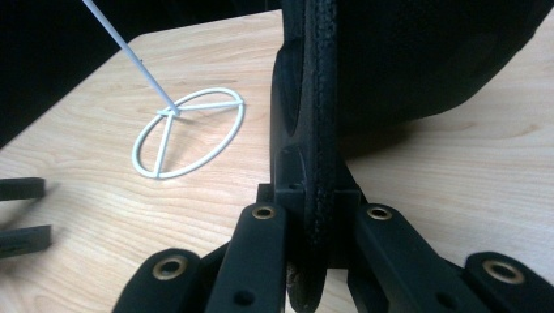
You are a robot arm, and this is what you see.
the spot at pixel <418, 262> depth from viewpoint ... 5.6 cm.
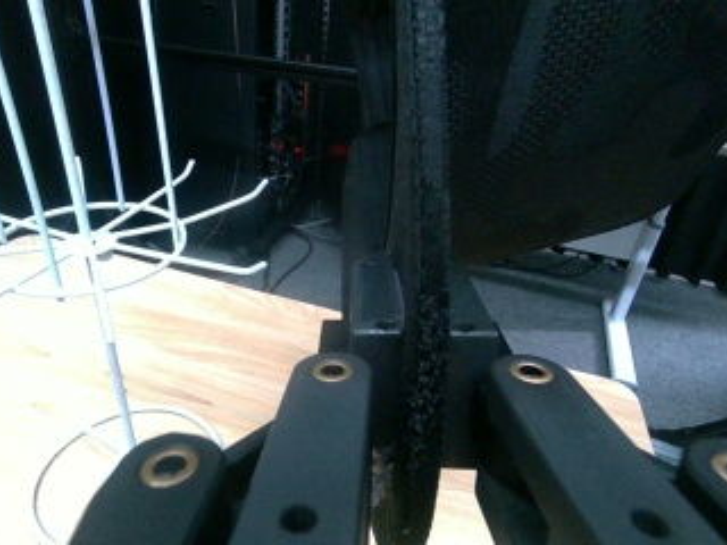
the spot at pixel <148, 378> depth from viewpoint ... 46.4 cm.
